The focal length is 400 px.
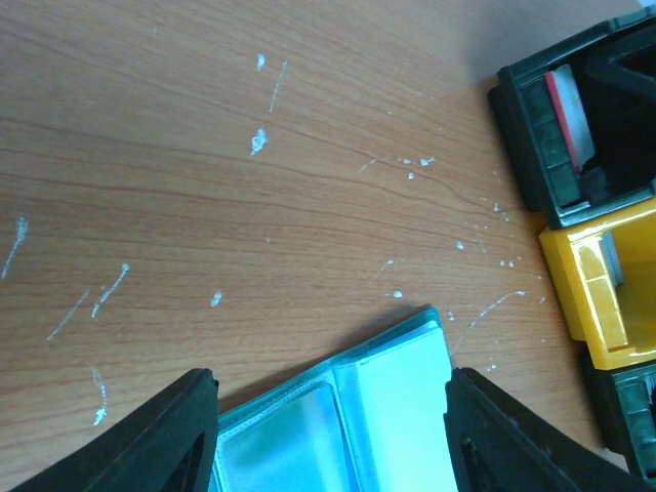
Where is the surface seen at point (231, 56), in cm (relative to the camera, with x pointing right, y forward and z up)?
(-4.1, 17.3, 8.3)

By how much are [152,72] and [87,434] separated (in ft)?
0.42

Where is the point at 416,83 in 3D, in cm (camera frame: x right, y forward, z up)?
(5.8, 25.1, 10.3)

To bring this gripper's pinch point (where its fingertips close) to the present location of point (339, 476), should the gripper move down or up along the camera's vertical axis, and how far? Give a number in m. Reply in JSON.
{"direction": "down", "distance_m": 0.063}

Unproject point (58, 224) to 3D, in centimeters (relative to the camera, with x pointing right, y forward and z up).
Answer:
(-8.6, 12.8, 0.7)

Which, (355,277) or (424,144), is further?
(424,144)

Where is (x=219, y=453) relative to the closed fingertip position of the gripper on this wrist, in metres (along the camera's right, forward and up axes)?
(-0.038, 0.045, -0.038)

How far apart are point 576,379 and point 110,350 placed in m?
0.37

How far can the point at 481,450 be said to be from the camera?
3.03 inches

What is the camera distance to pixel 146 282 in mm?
142

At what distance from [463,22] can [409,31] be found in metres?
0.07

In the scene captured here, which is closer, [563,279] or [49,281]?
[49,281]

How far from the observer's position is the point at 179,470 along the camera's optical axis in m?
0.08

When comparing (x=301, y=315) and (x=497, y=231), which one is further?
(x=497, y=231)

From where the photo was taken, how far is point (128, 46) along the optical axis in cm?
14.7

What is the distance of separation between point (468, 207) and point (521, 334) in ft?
0.35

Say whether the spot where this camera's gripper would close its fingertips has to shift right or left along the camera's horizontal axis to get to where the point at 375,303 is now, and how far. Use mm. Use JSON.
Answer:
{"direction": "right", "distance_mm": 25}

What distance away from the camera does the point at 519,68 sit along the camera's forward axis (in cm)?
27.0

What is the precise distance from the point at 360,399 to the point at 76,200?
13.7 cm

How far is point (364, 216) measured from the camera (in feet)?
0.69

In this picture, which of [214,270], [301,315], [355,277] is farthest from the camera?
[355,277]

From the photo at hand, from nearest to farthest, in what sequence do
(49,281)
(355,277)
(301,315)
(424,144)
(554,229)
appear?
(49,281), (301,315), (355,277), (424,144), (554,229)

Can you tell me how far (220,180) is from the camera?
0.16 metres

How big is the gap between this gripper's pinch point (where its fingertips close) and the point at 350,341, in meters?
0.10

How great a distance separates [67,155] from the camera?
13.2 cm

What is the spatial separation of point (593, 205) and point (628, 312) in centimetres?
13.1

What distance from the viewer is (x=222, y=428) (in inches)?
5.69
